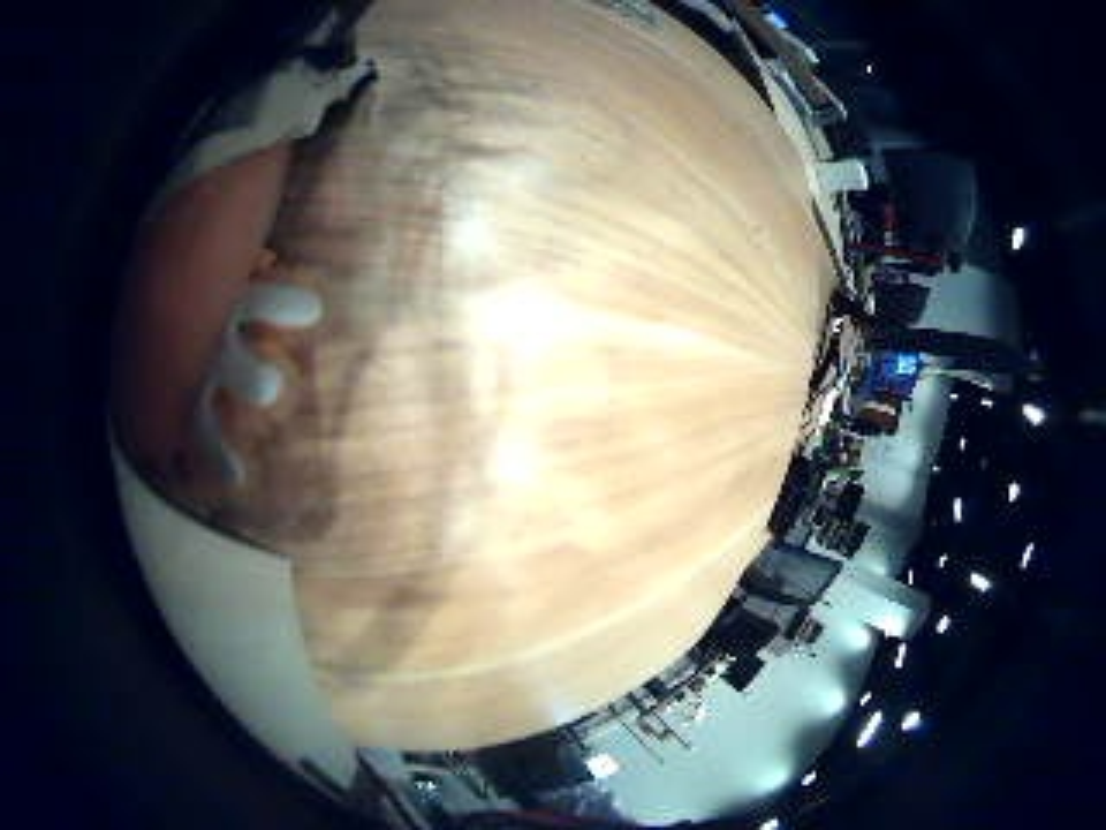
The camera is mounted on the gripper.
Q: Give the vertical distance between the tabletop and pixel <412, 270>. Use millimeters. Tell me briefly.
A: It's 0 millimetres up.
